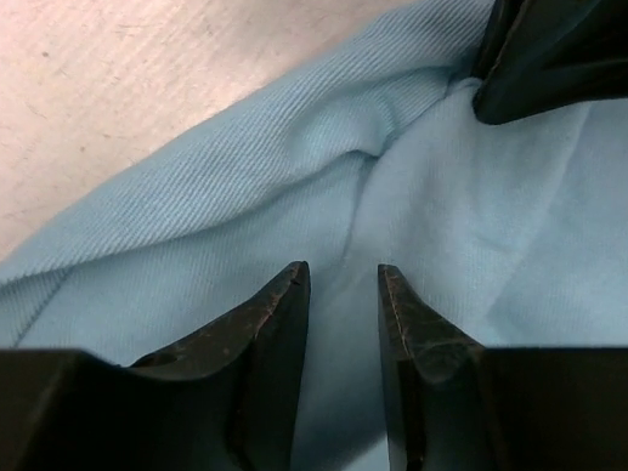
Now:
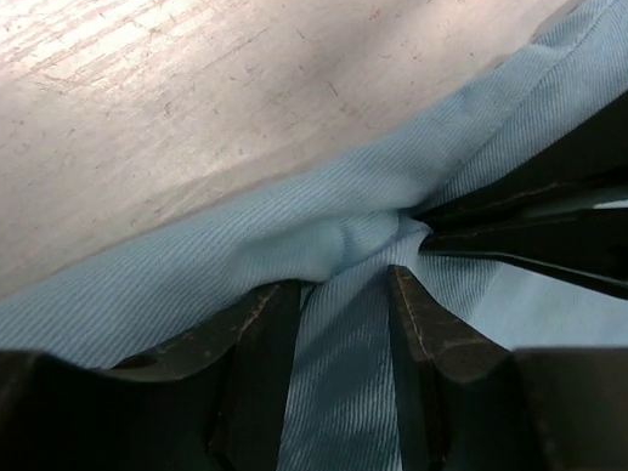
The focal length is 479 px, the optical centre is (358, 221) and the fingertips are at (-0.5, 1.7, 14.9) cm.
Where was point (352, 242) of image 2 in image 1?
[395, 108]
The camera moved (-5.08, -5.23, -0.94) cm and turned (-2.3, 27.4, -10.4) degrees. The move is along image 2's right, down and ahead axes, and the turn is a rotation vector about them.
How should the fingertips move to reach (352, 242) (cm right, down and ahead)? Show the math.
In image 1: (395, 108)
Lens distortion: small
Without the rotation = (395, 108) rotated by (2.3, -27.4, 10.4) degrees = (180, 65)
Disparity in y = 65 − 242 = -177 px
Pixels from centre = 65 − 221 = -156 px
Depth = (focal length × move down − pixels from centre × move ahead) / disparity = (479 × (-5.23) − (-156) × (-0.94)) / (-177) = (-2505.17 − 146.64) / (-177) = -2651.81 / (-177) = 15.0 cm
Right of the camera = (x − centre x) × depth / focal length = (352 − 358) × 15.0 / 479 = -0.2 cm
Down from the camera = (y − centre y) × depth / focal length = (242 − 221) × 15.0 / 479 = 0.7 cm
From the fingertips = (right, down, depth) − fingertips = (-0.2, 0.7, 15.0) − (-0.5, 1.7, 14.9) = (0.3, -1.0, 0.1) cm
Would the fingertips close on that exact spot? maybe
